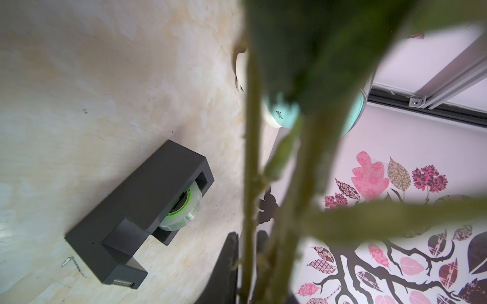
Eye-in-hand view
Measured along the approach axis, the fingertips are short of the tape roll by 5 cm.
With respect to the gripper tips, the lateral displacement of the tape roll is 6 cm left.
